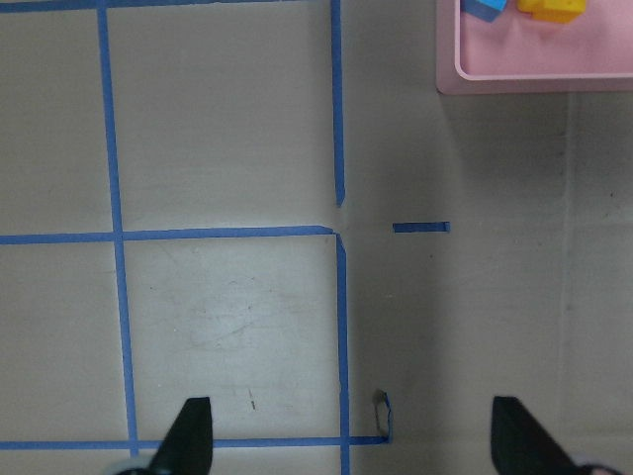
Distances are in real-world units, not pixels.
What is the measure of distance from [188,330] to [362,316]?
19.2 cm

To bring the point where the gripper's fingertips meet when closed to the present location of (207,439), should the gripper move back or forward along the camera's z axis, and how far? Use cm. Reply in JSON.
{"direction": "back", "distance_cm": 2.0}

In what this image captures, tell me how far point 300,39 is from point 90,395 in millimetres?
452

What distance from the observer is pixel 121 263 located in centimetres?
50.0

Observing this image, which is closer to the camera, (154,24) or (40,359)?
(154,24)

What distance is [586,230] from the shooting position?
1.601ft

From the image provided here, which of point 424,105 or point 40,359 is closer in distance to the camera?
point 424,105

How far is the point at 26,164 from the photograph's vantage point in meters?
0.49

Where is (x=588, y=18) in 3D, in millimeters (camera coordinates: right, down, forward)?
(274, -224, 463)

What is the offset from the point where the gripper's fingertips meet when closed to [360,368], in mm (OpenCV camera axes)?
(33, 86, 348)

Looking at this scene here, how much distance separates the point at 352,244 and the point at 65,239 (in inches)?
12.24

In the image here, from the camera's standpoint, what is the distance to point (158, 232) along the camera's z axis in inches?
19.51

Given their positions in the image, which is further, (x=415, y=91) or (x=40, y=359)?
(x=40, y=359)

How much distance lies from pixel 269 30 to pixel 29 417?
50.5 centimetres

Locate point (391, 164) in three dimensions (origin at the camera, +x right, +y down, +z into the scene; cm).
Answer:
(7.6, -7.9, 48.4)

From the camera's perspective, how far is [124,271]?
1.643ft

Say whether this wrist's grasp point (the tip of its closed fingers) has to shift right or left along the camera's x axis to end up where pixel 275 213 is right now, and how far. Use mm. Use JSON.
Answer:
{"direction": "left", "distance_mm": 59}

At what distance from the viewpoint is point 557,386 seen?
19.94 inches

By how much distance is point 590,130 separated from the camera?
18.77 inches

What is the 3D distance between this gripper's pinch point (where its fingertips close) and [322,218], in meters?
0.34

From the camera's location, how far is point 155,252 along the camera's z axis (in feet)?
1.63

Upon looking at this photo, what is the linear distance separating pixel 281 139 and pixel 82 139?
21.1 cm

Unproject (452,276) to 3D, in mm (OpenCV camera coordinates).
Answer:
(144, 40, 496)

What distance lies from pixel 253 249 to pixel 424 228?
0.608 ft

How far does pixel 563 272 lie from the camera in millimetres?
493
